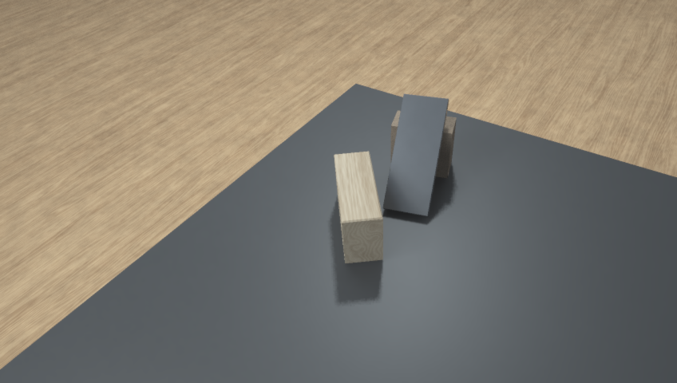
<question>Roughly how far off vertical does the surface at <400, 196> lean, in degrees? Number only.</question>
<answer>47</answer>
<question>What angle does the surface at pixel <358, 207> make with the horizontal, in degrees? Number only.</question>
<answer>0</answer>
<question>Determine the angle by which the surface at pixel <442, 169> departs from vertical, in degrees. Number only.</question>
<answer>0</answer>
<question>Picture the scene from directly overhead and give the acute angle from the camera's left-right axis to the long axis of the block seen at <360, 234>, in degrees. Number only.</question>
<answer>86</answer>
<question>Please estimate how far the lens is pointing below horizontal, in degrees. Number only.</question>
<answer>42</answer>
